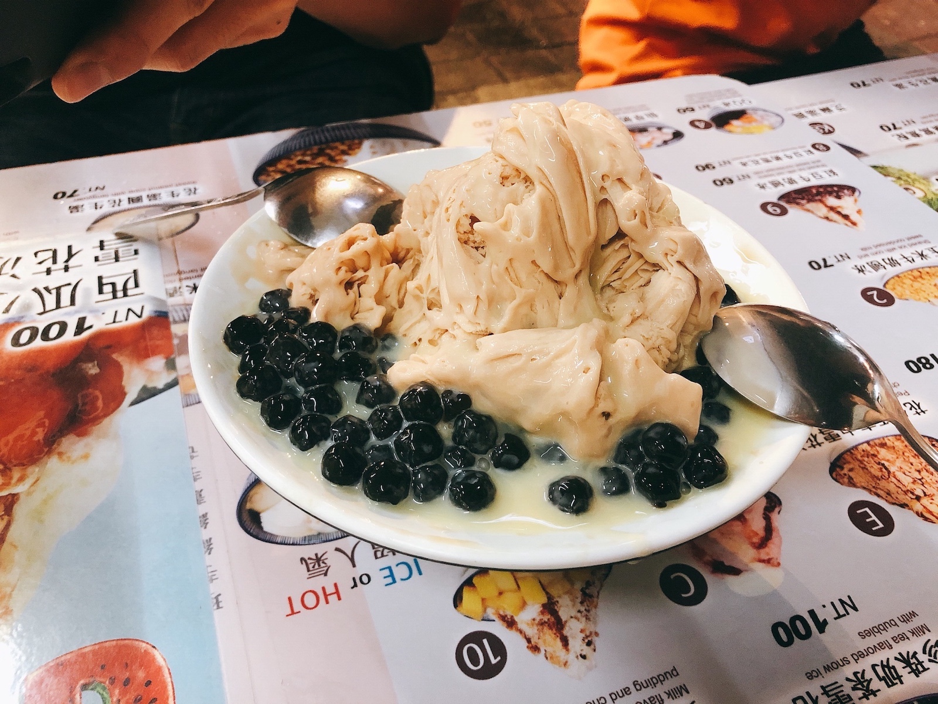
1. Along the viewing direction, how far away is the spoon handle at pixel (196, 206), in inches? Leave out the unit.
11.7
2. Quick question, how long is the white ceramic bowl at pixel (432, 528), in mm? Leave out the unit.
170
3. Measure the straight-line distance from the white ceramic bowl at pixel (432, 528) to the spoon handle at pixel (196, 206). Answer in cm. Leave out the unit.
19.3
